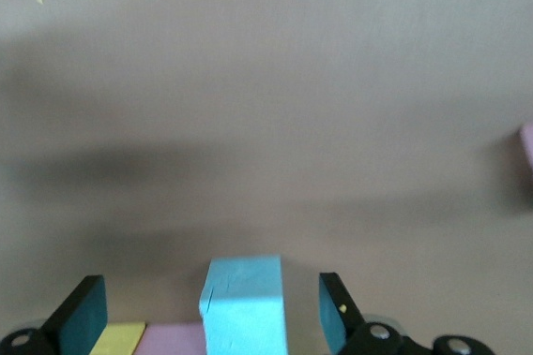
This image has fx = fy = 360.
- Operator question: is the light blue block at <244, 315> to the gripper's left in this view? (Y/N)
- N
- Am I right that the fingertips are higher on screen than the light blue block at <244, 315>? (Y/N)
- Y
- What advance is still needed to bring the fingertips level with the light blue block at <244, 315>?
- 0.075 metres
